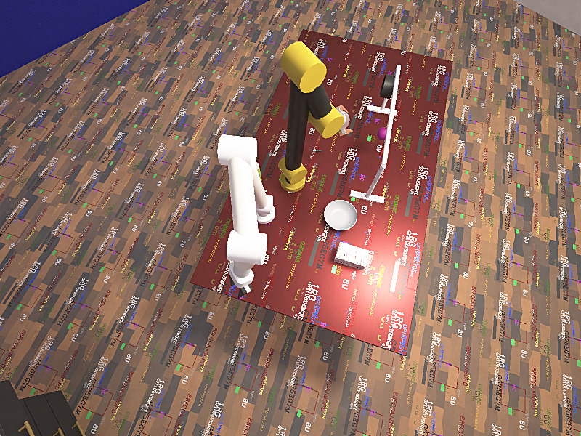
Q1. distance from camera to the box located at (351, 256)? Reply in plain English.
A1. The scene depth at the box located at (351, 256) is 1.22 meters.

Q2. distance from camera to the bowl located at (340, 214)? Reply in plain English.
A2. The scene depth at the bowl located at (340, 214) is 1.36 meters.

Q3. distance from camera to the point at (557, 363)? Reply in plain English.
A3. The scene depth at the point at (557, 363) is 1.69 meters.

